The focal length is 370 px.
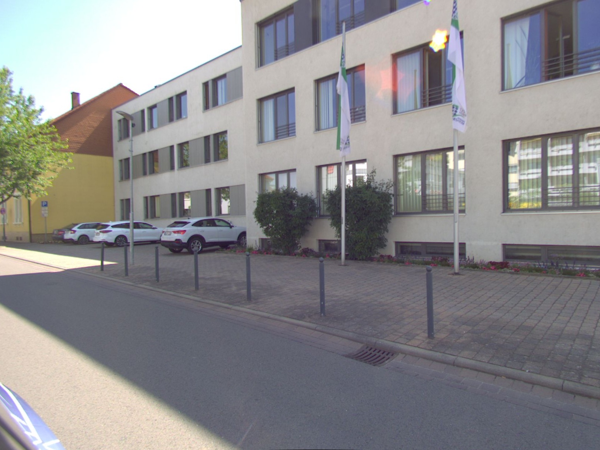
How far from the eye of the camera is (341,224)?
11.5 meters

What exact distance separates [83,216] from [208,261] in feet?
74.8

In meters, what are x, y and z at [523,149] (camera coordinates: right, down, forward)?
(6.20, -2.04, 10.06)

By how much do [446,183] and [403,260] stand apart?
2673 mm

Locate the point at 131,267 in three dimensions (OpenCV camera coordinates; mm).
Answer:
(-5661, 1399, 12910)

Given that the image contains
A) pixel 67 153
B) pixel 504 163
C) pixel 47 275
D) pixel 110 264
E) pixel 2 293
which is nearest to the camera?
pixel 2 293

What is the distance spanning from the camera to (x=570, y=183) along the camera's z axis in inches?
365

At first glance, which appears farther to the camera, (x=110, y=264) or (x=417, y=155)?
(x=110, y=264)

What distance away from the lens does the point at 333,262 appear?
1196 centimetres

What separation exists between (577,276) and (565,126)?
3709mm

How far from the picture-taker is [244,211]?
21425mm

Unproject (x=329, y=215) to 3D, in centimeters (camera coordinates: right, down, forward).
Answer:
(116, -35, 1426)

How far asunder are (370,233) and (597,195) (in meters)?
5.74

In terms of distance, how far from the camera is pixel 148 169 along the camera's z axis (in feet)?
95.5

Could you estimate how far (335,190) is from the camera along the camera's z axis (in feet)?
39.3

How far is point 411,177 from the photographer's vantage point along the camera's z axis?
483 inches

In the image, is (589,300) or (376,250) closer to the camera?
(589,300)

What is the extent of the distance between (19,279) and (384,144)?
37.8 ft

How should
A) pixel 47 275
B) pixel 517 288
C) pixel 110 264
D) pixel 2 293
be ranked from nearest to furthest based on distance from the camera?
pixel 517 288, pixel 2 293, pixel 47 275, pixel 110 264

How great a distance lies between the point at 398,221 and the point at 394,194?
3.54 feet

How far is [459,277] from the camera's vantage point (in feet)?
27.7

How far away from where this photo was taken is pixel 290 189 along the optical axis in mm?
13484

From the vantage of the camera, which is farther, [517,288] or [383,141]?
[383,141]
